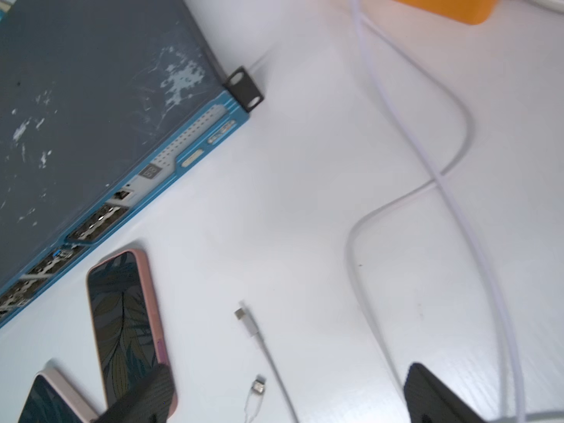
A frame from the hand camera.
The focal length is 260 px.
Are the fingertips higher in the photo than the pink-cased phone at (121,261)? No.
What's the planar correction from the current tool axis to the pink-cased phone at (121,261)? 16.7 centimetres left / 5.7 centimetres down.
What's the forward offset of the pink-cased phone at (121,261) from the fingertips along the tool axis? Approx. 15.5 centimetres.
